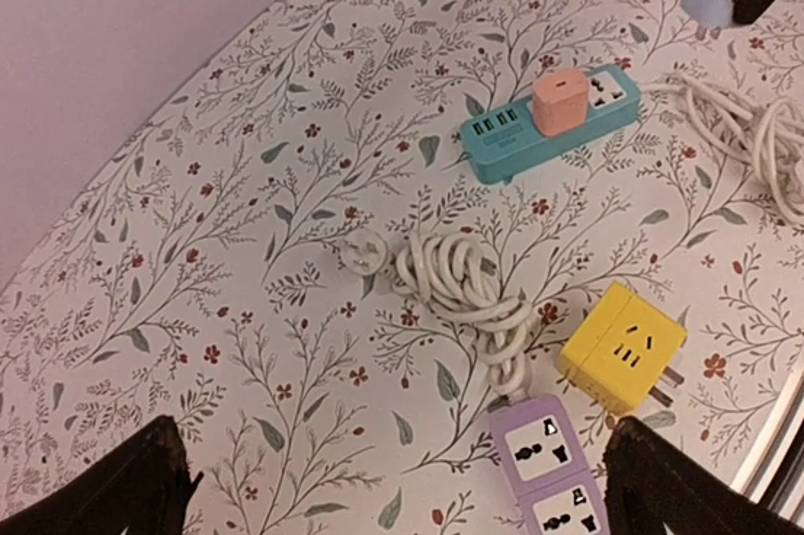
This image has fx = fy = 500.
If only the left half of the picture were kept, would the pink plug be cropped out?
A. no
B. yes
B
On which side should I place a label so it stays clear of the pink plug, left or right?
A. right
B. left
B
